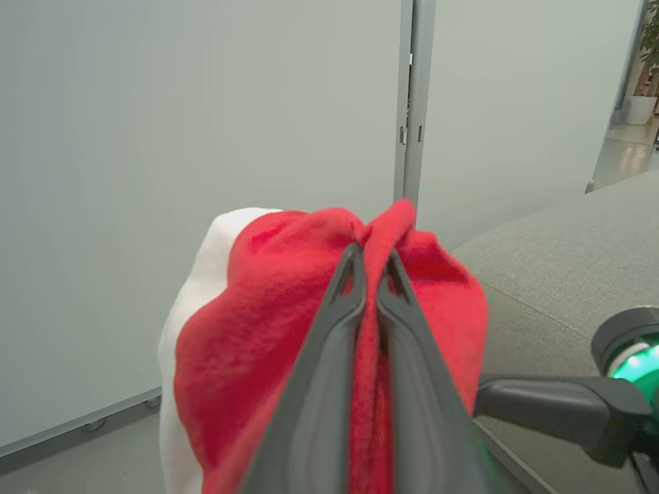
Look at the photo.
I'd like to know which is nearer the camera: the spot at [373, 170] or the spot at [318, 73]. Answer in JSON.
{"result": "spot at [318, 73]"}
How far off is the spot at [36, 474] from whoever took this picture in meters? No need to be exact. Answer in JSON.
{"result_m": 0.57}
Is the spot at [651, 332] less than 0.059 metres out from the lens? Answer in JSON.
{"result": false}
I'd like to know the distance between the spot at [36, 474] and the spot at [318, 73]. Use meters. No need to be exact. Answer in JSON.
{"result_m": 0.82}
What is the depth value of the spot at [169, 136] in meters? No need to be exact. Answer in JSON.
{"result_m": 0.49}
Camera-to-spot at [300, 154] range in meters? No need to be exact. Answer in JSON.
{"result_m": 0.59}
